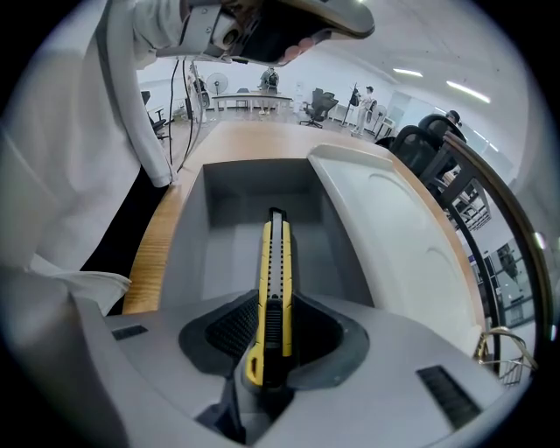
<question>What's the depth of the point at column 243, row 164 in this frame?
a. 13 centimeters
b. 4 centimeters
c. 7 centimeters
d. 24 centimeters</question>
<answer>a.</answer>
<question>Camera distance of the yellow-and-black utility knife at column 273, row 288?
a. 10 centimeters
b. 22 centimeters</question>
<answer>a.</answer>
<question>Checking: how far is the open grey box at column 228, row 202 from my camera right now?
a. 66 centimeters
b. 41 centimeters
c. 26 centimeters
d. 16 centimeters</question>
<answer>d.</answer>
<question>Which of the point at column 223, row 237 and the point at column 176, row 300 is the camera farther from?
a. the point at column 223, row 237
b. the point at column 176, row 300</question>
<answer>a.</answer>
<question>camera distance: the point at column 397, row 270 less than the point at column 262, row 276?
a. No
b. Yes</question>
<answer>b.</answer>
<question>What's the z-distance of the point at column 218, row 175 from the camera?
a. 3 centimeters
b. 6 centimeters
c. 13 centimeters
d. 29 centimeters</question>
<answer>c.</answer>
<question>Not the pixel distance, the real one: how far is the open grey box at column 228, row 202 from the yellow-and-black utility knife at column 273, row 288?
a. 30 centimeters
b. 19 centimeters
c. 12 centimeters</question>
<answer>c.</answer>
